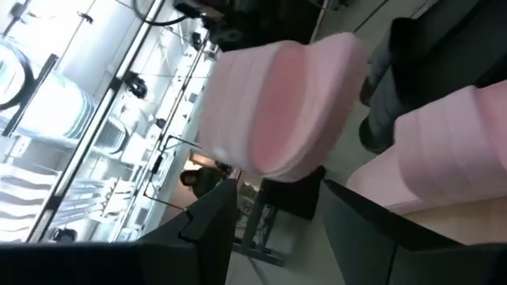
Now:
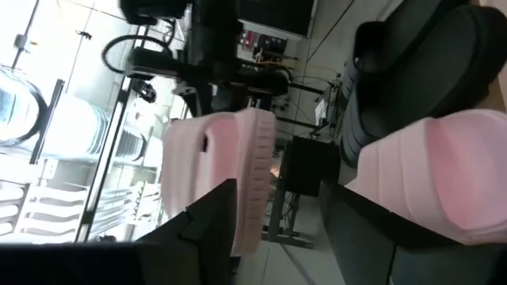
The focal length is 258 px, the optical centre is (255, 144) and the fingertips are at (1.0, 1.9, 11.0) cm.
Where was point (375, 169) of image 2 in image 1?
[416, 133]
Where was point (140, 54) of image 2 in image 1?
out of view
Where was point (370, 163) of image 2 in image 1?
[409, 128]
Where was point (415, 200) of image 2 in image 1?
[466, 154]
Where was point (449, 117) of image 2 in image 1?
[492, 87]
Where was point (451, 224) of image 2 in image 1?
[503, 172]
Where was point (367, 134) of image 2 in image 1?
[403, 107]
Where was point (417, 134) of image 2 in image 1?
[464, 98]
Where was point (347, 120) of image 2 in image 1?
[377, 99]
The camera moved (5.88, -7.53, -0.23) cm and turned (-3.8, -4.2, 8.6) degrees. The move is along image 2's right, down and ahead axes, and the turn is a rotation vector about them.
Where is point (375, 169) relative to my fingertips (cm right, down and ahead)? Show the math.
Same point in image 1: (416, 133)
Lens distortion: small
With the camera's turn undone = (416, 133) rotated by (3.8, 4.2, -8.6) degrees = (440, 88)
Shift in y = 88 - 169 = -81 px
Pixels from centre = 88 - 144 = -56 px
Depth = (focal length * move down - pixels from centre * move ahead) / shift = (258 * (-7.53) - (-56) * (-0.23)) / (-81) = (-1942.74 - 12.88) / (-81) = -1955.62 / (-81) = 24.1 cm
Right of the camera = (x - centre x) * depth / focal length = (375 - 255) * 24.1 / 258 = 11.2 cm
Down from the camera = (y - centre y) * depth / focal length = (169 - 144) * 24.1 / 258 = 2.3 cm
From the fingertips = (right, down, depth) - fingertips = (11.2, 2.3, 24.1) - (1.0, 1.9, 11.0) = (10.2, 0.4, 13.1) cm
If I closed now, would that point be between the fingertips? no
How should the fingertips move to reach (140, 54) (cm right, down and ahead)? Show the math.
Same point in image 1: out of view, so can't triangulate
Depth by eye ≈ 22.9 cm
Right of the camera = (x - centre x) * depth / focal length = (140 - 255) * 22.9 / 258 = -10.2 cm
Down from the camera = (y - centre y) * depth / focal length = (54 - 144) * 22.9 / 258 = -8.0 cm
From the fingertips = (right, down, depth) - fingertips = (-10.2, -8.0, 22.9) - (1.0, 1.9, 11.0) = (-11.2, -9.9, 11.9) cm
If I closed now, would that point be between the fingertips? no
